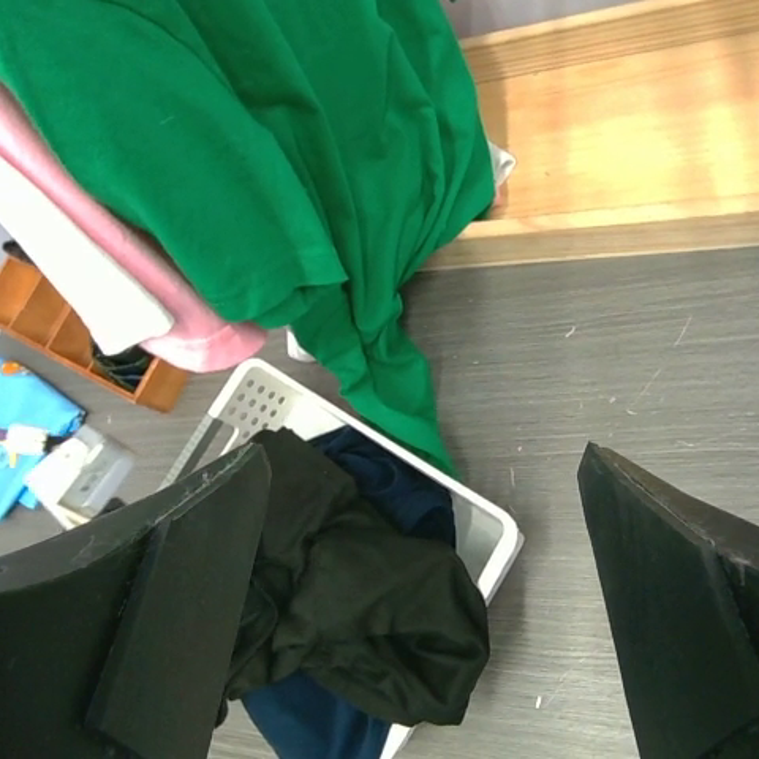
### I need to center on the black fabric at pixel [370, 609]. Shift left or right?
left

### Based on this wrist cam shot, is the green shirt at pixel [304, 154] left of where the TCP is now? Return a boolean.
True

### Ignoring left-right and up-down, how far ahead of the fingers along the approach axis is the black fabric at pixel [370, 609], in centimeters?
6.7

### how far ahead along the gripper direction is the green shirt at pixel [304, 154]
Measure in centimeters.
27.4

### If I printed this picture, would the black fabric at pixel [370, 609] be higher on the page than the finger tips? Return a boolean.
False

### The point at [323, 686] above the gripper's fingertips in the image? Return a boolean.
False

